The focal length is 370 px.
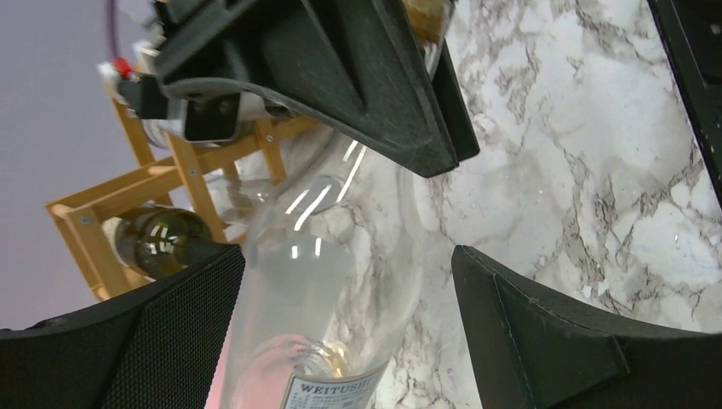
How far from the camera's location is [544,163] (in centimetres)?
31.7

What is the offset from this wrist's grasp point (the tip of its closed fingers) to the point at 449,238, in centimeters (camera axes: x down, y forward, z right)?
(0.9, 20.0, 8.8)

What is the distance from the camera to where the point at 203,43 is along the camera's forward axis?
135 millimetres

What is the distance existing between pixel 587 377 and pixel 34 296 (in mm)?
688

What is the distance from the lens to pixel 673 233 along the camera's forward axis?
0.246 meters

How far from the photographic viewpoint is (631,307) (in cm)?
24.7

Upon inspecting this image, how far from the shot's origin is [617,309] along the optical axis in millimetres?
251

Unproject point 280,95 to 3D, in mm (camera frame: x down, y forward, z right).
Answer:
(-42, 137, -31)

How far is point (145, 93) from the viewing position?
0.189 metres

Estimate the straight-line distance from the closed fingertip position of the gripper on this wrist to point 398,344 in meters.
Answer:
0.220

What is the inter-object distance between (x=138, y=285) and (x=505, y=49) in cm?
44.3

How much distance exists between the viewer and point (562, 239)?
28.8 cm

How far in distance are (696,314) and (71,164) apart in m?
0.775

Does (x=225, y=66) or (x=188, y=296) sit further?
(x=225, y=66)

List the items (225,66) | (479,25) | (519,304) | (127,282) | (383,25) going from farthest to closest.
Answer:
(479,25) > (127,282) > (225,66) > (383,25) > (519,304)

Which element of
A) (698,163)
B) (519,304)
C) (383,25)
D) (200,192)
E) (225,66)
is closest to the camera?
(519,304)

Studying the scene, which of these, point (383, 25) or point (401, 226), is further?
point (401, 226)

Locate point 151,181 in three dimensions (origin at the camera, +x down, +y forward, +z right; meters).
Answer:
(-0.028, 0.363, -0.212)

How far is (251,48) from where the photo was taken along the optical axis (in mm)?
139

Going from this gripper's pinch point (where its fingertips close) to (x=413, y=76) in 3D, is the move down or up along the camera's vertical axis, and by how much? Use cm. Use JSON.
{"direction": "up", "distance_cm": 6.1}

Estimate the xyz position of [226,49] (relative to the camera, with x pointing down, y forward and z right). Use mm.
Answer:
(-60, 139, -52)

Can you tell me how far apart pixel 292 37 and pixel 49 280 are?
2.024 ft

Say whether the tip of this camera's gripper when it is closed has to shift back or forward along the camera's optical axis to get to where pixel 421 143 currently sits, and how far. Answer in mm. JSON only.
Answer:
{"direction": "back", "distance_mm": 25}

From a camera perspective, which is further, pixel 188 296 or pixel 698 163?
pixel 698 163

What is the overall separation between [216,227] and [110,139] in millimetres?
399

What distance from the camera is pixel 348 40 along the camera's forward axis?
0.125m

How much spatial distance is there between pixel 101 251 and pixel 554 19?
48.2cm
